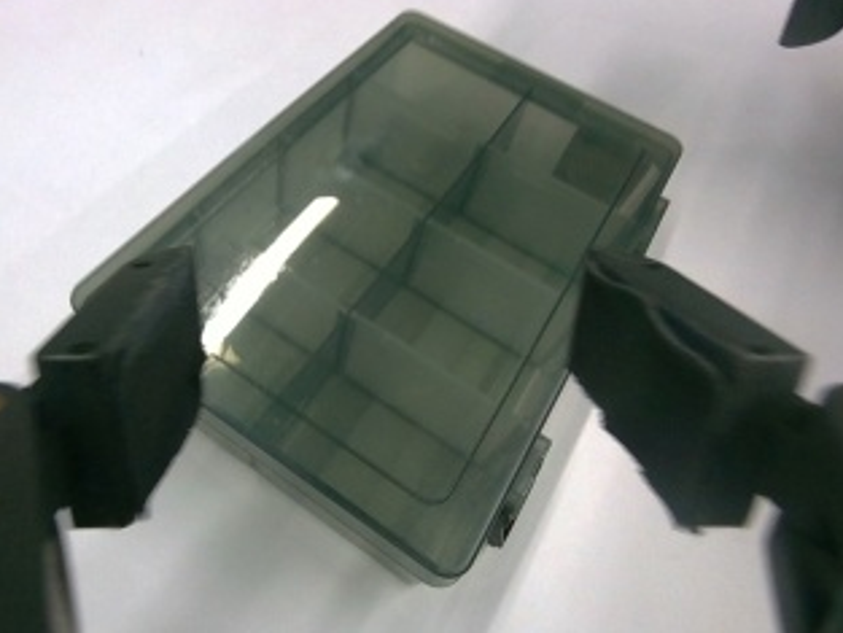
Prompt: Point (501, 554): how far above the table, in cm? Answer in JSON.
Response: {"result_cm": 0.0}

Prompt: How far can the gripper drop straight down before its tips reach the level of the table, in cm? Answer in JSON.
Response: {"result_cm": 9.6}

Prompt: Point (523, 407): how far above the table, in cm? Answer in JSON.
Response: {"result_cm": 4.4}

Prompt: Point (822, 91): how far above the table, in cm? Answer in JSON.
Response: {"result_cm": 0.0}

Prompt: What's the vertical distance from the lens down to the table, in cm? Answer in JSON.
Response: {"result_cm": 19.3}

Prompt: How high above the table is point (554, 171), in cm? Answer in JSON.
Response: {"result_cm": 3.9}

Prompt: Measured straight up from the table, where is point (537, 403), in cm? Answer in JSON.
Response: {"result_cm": 4.4}

